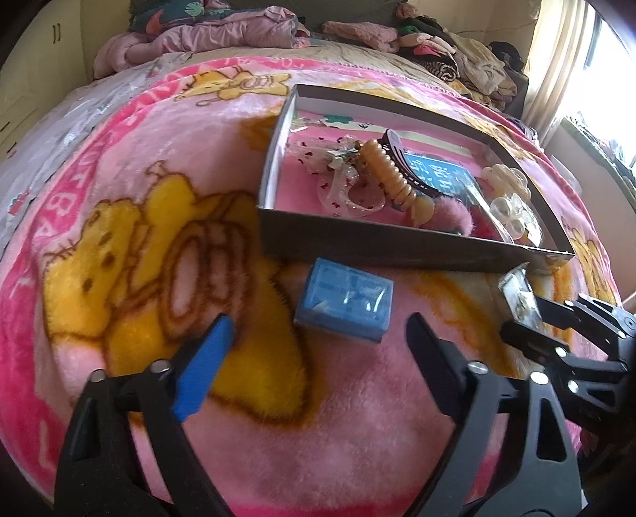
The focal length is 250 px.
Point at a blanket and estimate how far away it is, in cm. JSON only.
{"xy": [119, 254], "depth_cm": 12.5}
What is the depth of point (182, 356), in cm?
7.4
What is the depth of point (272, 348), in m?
0.12
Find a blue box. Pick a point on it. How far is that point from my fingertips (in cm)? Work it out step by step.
Where the fingertips would meet: at (317, 317), depth: about 13.1 cm
Blue box: at (345, 304), depth: about 10.9 cm
Ahead = object depth - fingertip depth = 10.9 - 13.1 = -2.2 cm
Right of the fingertips: about 1.3 cm
Down from the fingertips: about -1.2 cm
Straight-line distance = sqrt(ahead^2 + right^2 + down^2) = sqrt((-2.2)^2 + 1.3^2 + (-1.2)^2) = 2.8 cm
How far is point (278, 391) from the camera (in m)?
0.10
